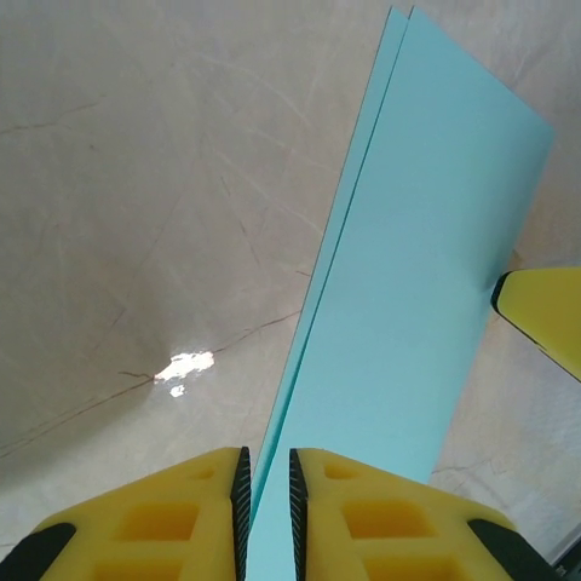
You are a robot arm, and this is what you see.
What is the distance between the camera and the thin light turquoise paper sheet at (456, 154)? [mm]
About 139 millimeters.
How far should the hand move laterally to line up with the thin light turquoise paper sheet at (456, 154)? [mm]
Right 56 millimeters.
Based on the wrist camera, what up or down move of the end effector aligns it with the thin light turquoise paper sheet at (456, 154)? [mm]
Up 48 millimeters.
